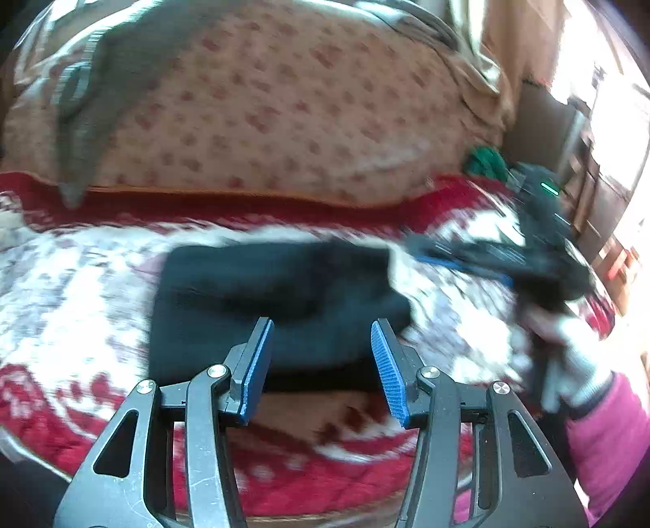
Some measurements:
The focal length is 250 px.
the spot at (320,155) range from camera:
0.482 metres
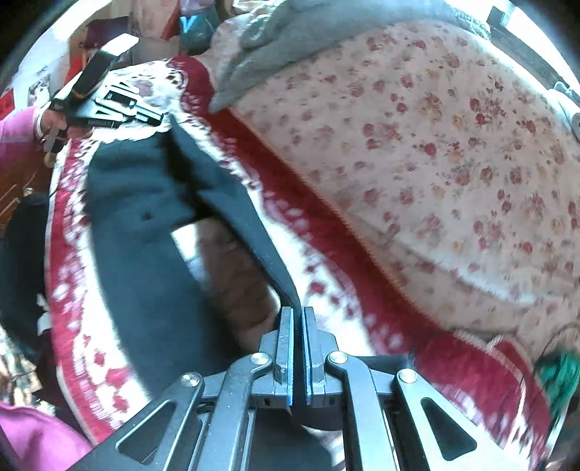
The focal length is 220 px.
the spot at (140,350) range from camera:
0.182 metres
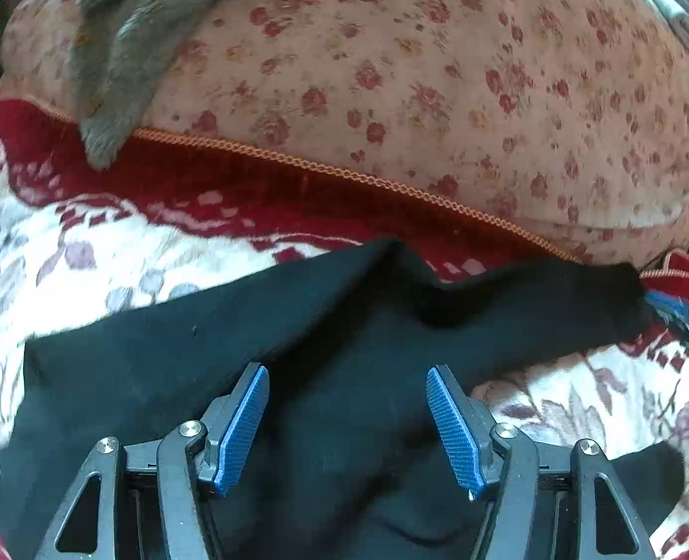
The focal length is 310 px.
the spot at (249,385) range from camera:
0.098 metres
